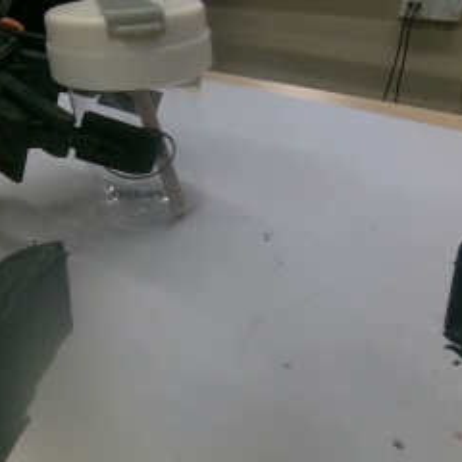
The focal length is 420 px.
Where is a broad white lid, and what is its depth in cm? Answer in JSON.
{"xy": [101, 62], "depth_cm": 18.4}
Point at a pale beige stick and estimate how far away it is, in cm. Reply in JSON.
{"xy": [147, 110], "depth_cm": 20.2}
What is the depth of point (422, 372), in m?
0.164
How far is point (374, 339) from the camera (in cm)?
17.8
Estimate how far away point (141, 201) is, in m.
0.234
